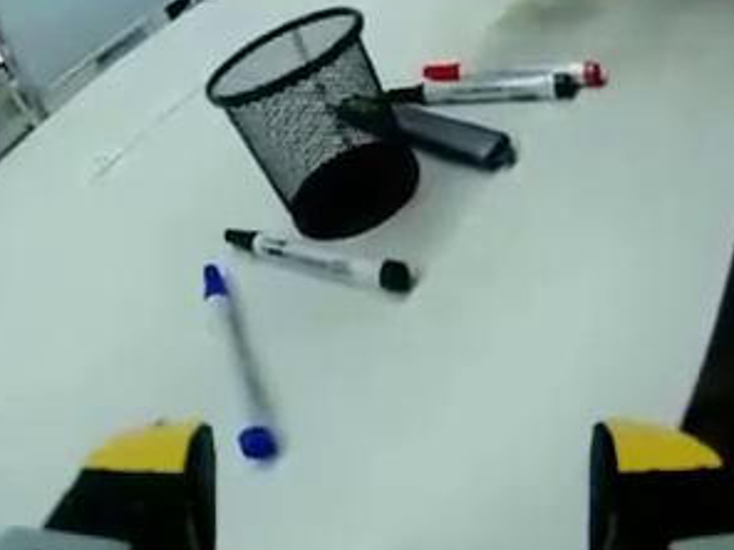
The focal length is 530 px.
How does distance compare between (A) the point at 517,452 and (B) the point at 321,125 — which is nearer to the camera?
(A) the point at 517,452

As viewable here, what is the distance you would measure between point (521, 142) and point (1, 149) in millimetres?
3330

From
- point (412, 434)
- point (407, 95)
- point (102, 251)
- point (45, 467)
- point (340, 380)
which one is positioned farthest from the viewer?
point (102, 251)

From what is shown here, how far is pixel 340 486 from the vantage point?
0.19 m

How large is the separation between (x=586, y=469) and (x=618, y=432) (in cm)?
6.4

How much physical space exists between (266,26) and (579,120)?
21.57 inches

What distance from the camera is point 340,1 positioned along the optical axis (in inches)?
23.85

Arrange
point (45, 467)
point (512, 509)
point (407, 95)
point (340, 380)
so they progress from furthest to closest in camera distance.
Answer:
point (407, 95) → point (45, 467) → point (340, 380) → point (512, 509)

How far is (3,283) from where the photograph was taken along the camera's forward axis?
457 mm

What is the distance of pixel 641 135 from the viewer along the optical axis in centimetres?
23.8

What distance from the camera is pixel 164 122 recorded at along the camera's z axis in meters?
0.55

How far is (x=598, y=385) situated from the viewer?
6.75 inches

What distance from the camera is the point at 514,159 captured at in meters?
0.27

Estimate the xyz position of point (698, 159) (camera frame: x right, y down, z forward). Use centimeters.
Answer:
(15.9, -4.9, 21.0)

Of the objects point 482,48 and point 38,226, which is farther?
point 38,226

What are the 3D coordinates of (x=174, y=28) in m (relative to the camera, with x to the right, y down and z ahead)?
(-0.437, -0.524, 1.005)

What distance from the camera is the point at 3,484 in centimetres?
25.7

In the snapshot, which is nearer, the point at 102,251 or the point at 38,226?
the point at 102,251

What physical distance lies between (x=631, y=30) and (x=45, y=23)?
4.372ft

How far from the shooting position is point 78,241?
17.25 inches

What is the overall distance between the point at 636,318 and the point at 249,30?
2.244 feet

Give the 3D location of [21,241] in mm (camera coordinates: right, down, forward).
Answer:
(-405, -19, 514)

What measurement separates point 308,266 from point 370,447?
0.12m
